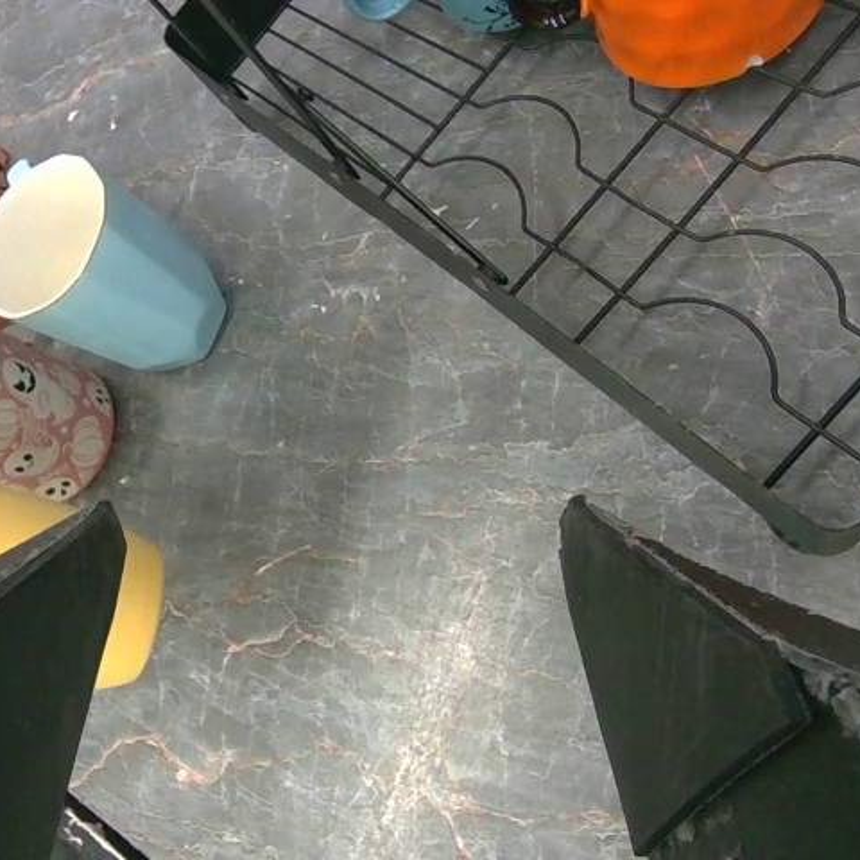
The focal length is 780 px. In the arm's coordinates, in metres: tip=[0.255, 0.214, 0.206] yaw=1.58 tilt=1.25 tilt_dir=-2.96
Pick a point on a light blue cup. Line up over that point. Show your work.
Light blue cup: pixel (90, 273)
Spot straight below the gripper: (562, 607)
Offset right in the picture: about -0.168 m
Offset up in the picture: about 0.141 m
Picture right, in the arm's axes = (cos(yaw), sin(yaw)) = (cos(1.58), sin(1.58)) = (-0.009, 1.000)
Picture up, in the arm's axes = (-sin(yaw), cos(yaw)) = (-1.000, -0.009)
Move = offset right * picture right + offset up * picture up = -0.168 * (-0.009, 1.000) + 0.141 * (-1.000, -0.009) = (-0.139, -0.169) m
Goal = tip + move = (0.255, 0.214) + (-0.139, -0.169) = (0.116, 0.045) m
Distance to move = sqrt((-0.139)^2 + (-0.169)^2) = 0.219 m
Lined up already (within 0.02 m)? 0.219 >= 0.02, so no
